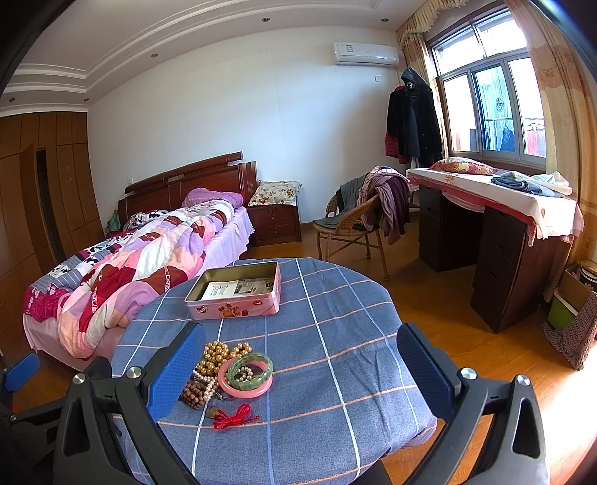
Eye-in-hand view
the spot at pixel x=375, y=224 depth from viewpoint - 138.4 centimeters.
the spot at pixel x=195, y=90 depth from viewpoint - 206.4 centimeters.
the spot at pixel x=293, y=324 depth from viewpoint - 40.3 centimeters.
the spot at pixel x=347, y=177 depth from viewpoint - 253.9 centimeters.
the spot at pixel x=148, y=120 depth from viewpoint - 214.3 centimeters.
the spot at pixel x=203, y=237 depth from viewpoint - 130.3 centimeters.
